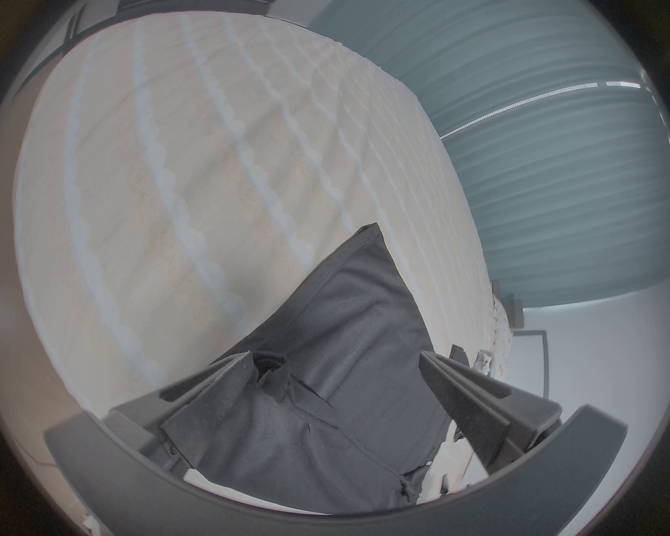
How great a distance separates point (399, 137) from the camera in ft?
1.248

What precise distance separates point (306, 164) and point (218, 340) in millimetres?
191

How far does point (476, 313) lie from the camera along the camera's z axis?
2.090ft

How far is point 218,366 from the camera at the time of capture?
0.071 m

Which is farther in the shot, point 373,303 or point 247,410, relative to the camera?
point 373,303

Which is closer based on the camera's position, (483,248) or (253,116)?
(253,116)

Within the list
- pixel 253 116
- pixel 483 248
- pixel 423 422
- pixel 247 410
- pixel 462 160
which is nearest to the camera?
pixel 247 410

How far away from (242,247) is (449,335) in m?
0.476

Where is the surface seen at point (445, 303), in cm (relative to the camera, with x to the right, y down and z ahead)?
(26.1, 8.3, 38.5)

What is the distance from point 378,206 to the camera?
25.9 cm

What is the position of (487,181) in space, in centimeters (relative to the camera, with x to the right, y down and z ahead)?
(109.8, -62.0, 98.4)

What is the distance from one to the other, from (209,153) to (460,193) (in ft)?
3.460

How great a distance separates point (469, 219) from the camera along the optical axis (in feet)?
2.723

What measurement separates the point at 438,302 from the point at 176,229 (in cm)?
43.4

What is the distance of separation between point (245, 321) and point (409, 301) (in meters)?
0.229

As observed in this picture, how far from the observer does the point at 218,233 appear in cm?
12.5

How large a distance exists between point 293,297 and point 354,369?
10.7 cm

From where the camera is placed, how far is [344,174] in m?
0.222

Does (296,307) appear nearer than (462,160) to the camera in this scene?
Yes

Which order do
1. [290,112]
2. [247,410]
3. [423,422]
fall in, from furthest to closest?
[423,422], [290,112], [247,410]

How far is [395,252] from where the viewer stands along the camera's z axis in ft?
0.882

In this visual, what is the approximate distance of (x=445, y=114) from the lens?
889mm

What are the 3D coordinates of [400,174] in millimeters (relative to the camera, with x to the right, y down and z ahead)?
(131, -188, 329)
